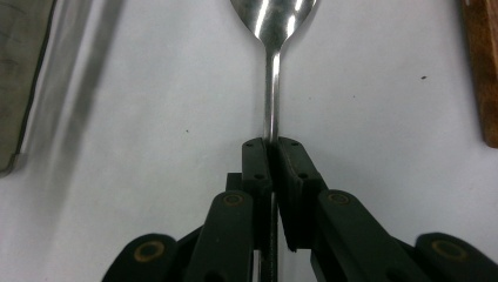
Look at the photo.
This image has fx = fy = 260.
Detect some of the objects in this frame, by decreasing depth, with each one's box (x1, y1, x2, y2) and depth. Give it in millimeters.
1. brown wooden object: [462, 0, 498, 148]; 91 mm
2. gray metal object: [0, 0, 55, 177]; 88 mm

